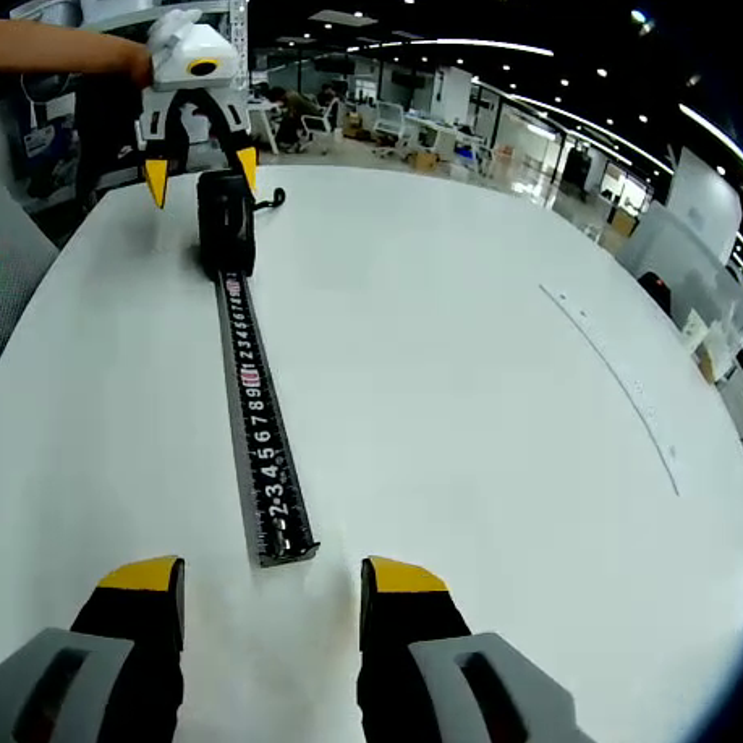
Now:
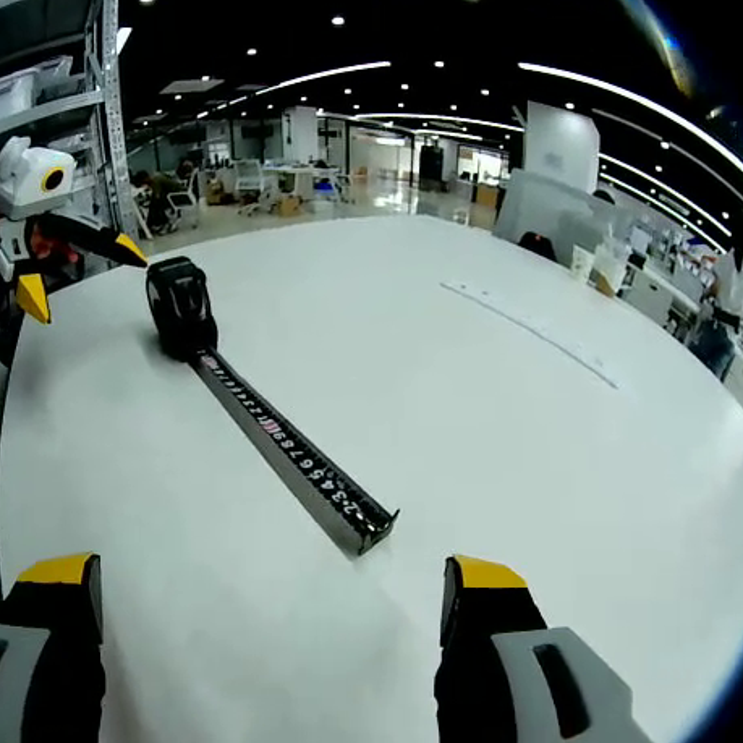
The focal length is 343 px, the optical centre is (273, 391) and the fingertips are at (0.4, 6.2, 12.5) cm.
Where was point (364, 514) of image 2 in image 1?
[288, 525]
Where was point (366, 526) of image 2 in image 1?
[283, 540]
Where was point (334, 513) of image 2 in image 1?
[254, 510]
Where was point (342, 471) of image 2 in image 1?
[292, 462]
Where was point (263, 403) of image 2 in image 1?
[258, 349]
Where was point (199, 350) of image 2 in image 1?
[230, 272]
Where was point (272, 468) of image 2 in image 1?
[230, 428]
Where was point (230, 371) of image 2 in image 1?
[248, 303]
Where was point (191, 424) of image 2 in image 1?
[185, 351]
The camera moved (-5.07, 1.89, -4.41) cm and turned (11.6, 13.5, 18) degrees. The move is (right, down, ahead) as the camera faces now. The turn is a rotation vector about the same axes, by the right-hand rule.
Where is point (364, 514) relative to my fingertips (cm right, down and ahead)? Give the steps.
In image 1: (288, 525)
Lens distortion: small
Corrected for the turn = (288, 525) rotated by (-11.6, -13.5, -18) degrees = (262, 613)
Disparity in x = 262 - 364 = -102 px
Pixels from centre = 262 - 273 = -11 px
Depth = (focal length × move right - pixels from centre × move ahead) / disparity = (343 × (-5.07) - (-11) × (-4.41)) / (-102) = (-1739.01 - 48.51) / (-102) = -1787.52 / (-102) = 17.5 cm
Right of the camera ≈ 5.0 cm
Down from the camera ≈ 6.7 cm
From the fingertips = (right, down, depth) - fingertips = (5.0, 6.7, 17.5) - (0.4, 6.2, 12.5) = (4.6, 0.5, 5.0) cm
Between the fingers? no
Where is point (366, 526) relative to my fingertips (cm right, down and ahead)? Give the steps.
In image 1: (283, 540)
Lens distortion: small
Corrected for the turn = (283, 540) rotated by (-11.6, -13.5, -18) degrees = (262, 633)
Disparity in y = 633 - 526 = 107 px
Pixels from centre = 633 - 391 = 242 px
Depth = (focal length × move down - pixels from centre × move ahead) / disparity = (343 × 1.89 - 242 × (-4.41)) / 107 = (648.27 - (-1067.22)) / 107 = 1715.49 / 107 = 16.0 cm
Right of the camera ≈ 4.8 cm
Down from the camera ≈ 6.9 cm
From the fingertips = (right, down, depth) - fingertips = (4.8, 6.9, 16.0) - (0.4, 6.2, 12.5) = (4.4, 0.7, 3.5) cm
Between the fingers? no
